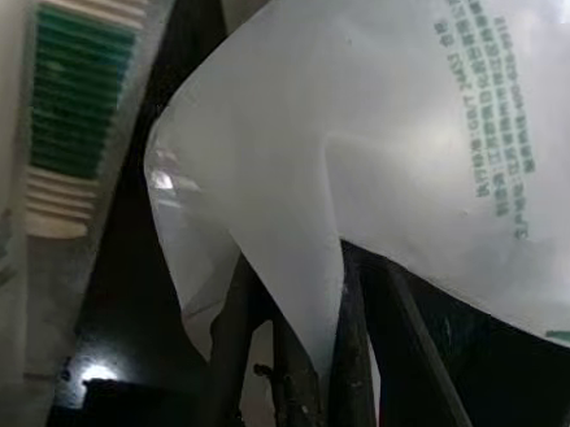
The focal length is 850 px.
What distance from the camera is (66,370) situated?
0.175m

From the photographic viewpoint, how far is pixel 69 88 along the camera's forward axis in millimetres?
151

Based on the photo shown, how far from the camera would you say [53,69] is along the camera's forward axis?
0.488 feet

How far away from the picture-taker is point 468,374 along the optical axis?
0.183m

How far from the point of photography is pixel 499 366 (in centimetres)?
17.6

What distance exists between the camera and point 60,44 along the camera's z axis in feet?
0.483

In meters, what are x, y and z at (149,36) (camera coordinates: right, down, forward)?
(-0.024, -0.031, 0.152)

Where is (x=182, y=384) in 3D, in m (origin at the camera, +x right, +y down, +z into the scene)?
(-0.023, 0.038, 0.182)

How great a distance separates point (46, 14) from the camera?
0.476 feet

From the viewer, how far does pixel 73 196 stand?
158mm

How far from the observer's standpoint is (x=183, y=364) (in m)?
0.180
